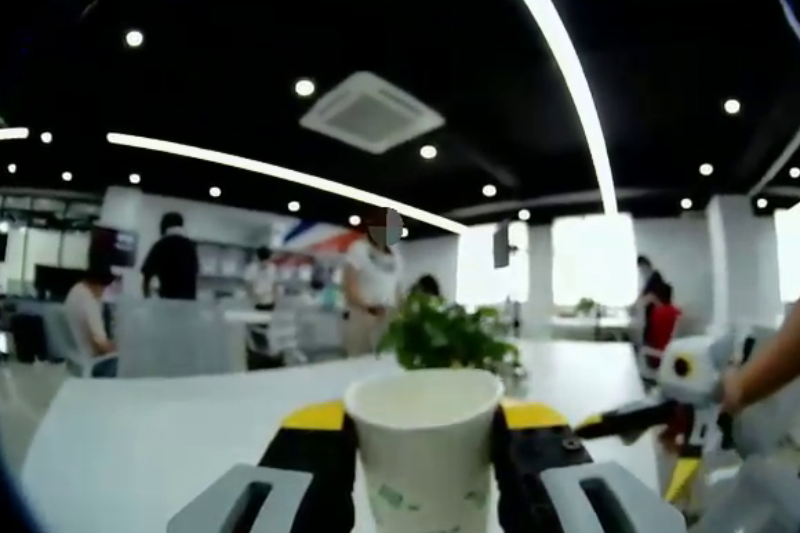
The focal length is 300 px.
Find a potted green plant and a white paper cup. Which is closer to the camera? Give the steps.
Potted green plant: pixel (433, 332), depth ≈ 72.3 cm
White paper cup: pixel (433, 493), depth ≈ 8.2 cm
Comparison: 8.2 < 72.3
Closer to the camera: white paper cup
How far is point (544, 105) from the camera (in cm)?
233.9
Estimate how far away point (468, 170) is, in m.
4.00
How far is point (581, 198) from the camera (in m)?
4.22
